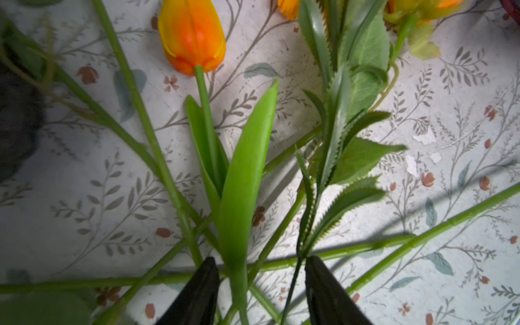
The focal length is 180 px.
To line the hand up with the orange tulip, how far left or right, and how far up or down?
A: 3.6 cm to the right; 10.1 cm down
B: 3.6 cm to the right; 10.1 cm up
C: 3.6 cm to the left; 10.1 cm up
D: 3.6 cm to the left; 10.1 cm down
C
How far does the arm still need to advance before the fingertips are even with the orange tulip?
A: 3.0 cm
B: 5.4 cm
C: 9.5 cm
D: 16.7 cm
B
